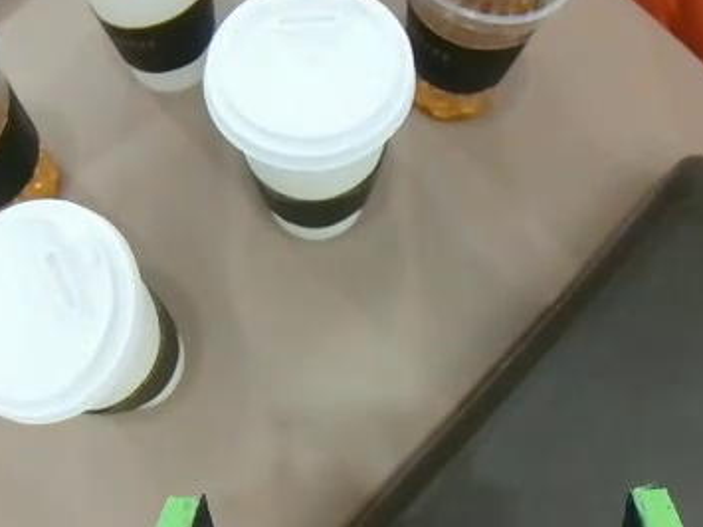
- How far away does pixel [133, 426] sit from the point where this was shot, in meters? Tell me briefly.
- 0.413 m or so.
- Which one is closer to the lens, pixel [82, 401] or pixel [476, 512], in this image? Tell me briefly.
- Pixel [82, 401] is closer.
- What depth does the camera see pixel [616, 272] at, in meters? Tell me briefly.
- The depth is 0.439 m.
- distance from pixel [82, 401] to pixel [616, 272], in meters? Tell me briefly.
- I get 0.331 m.
- Measure the straight-line distance from pixel [133, 426] to pixel [547, 415]. [meters] Tell me briefly.
- About 0.251 m.
